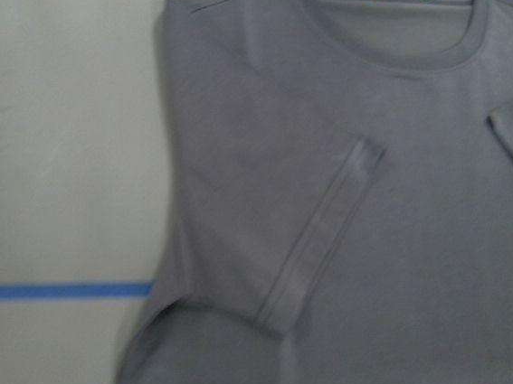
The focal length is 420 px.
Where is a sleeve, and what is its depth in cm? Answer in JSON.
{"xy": [272, 180], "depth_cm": 28.2}
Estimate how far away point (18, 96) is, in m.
0.281
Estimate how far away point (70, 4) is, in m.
0.298
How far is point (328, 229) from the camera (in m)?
0.278
